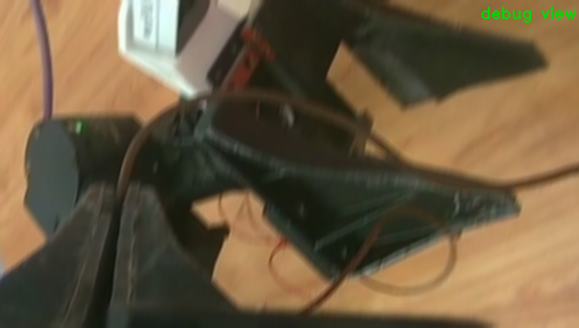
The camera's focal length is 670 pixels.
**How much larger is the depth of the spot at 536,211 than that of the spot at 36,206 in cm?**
9 cm

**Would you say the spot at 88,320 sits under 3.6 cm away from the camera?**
No

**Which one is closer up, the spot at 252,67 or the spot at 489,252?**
The spot at 252,67

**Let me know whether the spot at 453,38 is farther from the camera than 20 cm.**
Yes

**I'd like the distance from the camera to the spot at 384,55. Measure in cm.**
36 cm

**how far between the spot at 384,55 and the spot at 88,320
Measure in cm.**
30 cm

